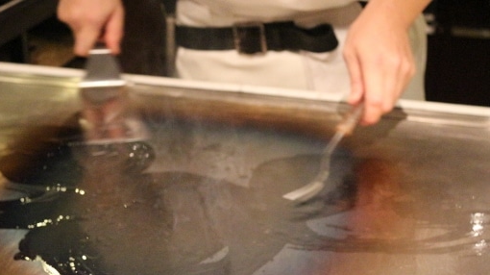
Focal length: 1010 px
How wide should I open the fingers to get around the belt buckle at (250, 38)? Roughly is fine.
Probably around 6 cm.

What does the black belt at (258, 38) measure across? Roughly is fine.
Around 4 cm, I'd say.

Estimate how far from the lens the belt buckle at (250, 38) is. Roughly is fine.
Roughly 156 cm from the viewpoint.

